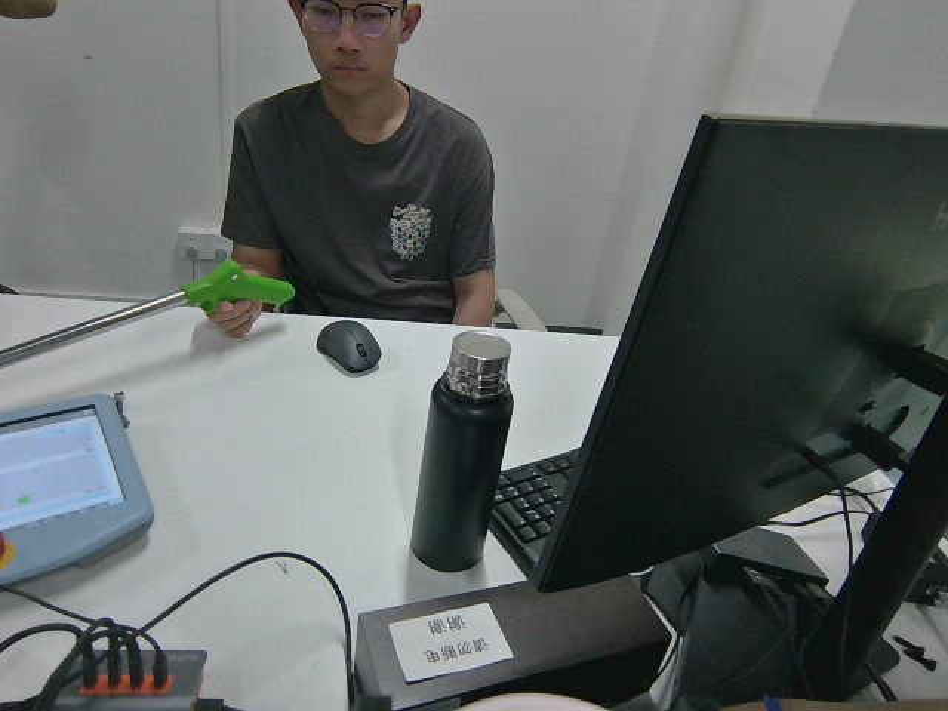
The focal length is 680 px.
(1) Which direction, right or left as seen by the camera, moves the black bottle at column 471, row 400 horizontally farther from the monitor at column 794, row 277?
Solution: left
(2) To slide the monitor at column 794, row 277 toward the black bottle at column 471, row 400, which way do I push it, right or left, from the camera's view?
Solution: left
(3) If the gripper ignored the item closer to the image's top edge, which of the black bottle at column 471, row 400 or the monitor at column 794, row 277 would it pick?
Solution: the black bottle
